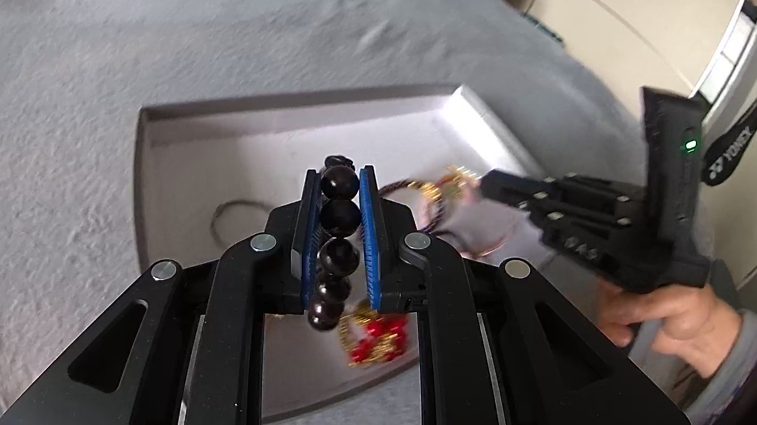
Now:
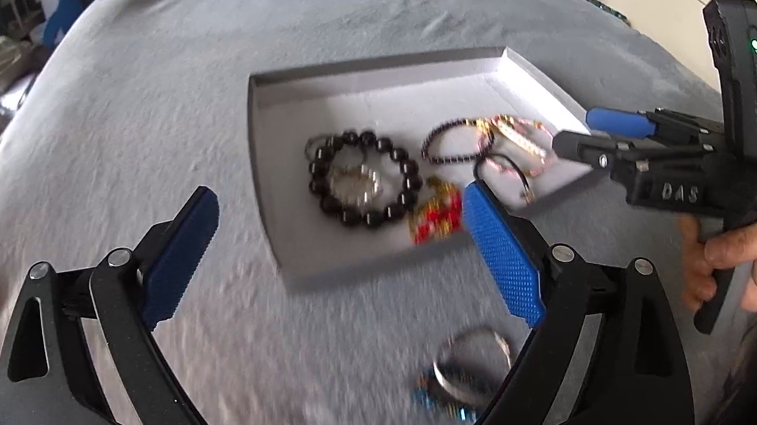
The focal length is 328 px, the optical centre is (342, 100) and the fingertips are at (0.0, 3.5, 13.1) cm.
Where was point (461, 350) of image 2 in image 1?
out of view
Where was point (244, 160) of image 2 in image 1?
[131, 235]
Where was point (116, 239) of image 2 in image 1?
[2, 333]
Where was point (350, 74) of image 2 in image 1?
[270, 111]
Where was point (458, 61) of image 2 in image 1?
[404, 98]
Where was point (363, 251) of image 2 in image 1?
[285, 372]
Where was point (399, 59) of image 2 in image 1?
[334, 95]
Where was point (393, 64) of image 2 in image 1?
[326, 101]
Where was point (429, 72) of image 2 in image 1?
[368, 110]
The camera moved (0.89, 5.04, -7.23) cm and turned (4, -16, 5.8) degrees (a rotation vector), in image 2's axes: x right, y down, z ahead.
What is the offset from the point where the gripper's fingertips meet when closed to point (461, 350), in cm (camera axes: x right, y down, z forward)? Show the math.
Same point in image 1: out of view, so can't triangulate
Estimated depth: about 13.0 cm
Right of the camera: about 6.5 cm
Down from the camera: about 13.7 cm
Offset = (right, down, depth) - fingertips = (6.5, 13.7, 13.0) - (0.0, 3.5, 13.1) = (6.5, 10.2, -0.1) cm
Would the fingertips close on that exact spot? no
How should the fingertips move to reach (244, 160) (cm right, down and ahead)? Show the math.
Same point in image 1: (131, 235)
Lens distortion: too large to triangulate
Estimated depth: about 24.5 cm
Right of the camera: about -7.6 cm
Down from the camera: about 4.8 cm
Offset = (right, down, depth) - fingertips = (-7.6, 4.8, 24.5) - (0.0, 3.5, 13.1) = (-7.6, 1.3, 11.4) cm
Would the fingertips close on that exact spot? no
